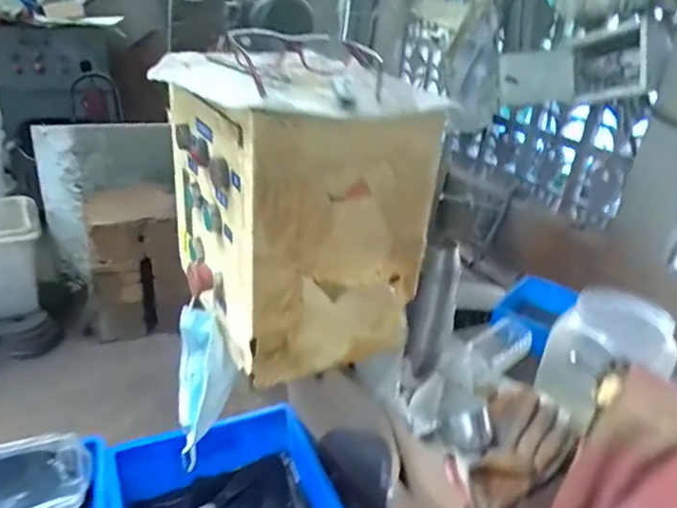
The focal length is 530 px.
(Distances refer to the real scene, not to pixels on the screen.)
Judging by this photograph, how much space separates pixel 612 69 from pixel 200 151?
2518mm

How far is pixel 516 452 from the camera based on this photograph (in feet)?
2.039

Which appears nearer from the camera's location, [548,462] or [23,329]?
[548,462]

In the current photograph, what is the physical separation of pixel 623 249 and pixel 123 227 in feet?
7.403

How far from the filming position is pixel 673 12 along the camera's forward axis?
87.18 inches

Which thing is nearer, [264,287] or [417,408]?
[264,287]

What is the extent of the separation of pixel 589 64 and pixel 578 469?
2545 mm

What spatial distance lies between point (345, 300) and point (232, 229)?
13.7 cm

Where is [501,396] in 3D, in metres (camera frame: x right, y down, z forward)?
(0.216, 0.188, 0.698)

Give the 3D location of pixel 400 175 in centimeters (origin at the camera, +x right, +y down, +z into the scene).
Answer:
(6.0, -7.7, 51.3)

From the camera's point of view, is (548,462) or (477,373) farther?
(477,373)

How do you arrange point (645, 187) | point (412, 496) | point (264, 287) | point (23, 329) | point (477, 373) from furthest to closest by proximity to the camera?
point (645, 187)
point (23, 329)
point (477, 373)
point (412, 496)
point (264, 287)

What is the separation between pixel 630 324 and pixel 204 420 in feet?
1.891

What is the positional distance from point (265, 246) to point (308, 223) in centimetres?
4.6

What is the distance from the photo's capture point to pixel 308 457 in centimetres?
87.1

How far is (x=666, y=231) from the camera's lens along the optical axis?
235.0 cm

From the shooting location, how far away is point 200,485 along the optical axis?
0.864 meters

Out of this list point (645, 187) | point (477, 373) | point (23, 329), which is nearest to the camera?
point (477, 373)

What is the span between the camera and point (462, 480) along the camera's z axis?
0.567 m

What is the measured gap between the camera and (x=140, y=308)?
206.3 cm

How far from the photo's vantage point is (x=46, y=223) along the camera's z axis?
2.397 metres

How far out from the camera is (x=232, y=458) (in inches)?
34.73

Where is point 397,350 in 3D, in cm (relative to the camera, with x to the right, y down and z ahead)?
(7.1, 11.6, 63.4)
